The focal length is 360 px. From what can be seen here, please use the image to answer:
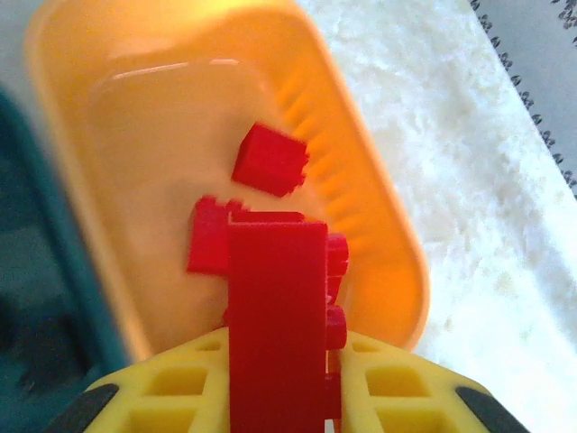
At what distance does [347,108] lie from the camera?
220mm

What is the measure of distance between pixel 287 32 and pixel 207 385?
230 millimetres

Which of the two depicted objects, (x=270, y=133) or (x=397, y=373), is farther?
(x=270, y=133)

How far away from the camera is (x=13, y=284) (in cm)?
18.5

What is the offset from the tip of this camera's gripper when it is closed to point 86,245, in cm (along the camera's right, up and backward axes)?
(-8.3, 2.3, -5.4)

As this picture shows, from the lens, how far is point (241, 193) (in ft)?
0.808

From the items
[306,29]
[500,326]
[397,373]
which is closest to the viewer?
[397,373]

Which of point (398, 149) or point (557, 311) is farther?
point (557, 311)

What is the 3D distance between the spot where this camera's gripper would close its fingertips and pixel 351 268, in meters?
0.172

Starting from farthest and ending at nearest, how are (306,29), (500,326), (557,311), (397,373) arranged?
(557,311)
(500,326)
(306,29)
(397,373)

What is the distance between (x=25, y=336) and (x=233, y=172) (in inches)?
5.69

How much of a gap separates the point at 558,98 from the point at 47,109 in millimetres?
545

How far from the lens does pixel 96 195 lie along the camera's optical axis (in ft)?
0.661

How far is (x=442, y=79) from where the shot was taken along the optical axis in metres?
0.364

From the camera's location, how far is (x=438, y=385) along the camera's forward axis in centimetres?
6.3

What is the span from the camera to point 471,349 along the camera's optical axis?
0.292m

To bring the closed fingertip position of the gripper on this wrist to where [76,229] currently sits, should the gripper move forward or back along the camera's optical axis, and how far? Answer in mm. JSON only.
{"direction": "forward", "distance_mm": 54}

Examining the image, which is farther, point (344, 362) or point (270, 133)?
point (270, 133)

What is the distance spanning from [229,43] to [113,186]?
5.01 inches

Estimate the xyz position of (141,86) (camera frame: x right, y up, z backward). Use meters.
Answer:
(-0.095, 0.089, -0.236)

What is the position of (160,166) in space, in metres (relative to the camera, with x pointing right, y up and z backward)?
(-0.079, 0.034, -0.230)

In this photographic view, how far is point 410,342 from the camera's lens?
0.637 ft

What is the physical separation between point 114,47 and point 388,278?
0.220 metres

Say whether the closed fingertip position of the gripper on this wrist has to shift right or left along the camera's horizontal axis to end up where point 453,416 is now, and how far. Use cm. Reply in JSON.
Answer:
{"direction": "right", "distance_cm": 2.6}

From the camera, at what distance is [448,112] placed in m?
0.355

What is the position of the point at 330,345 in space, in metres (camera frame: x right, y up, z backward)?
(0.009, -0.024, -0.067)

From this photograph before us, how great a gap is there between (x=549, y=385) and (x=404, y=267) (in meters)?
0.224
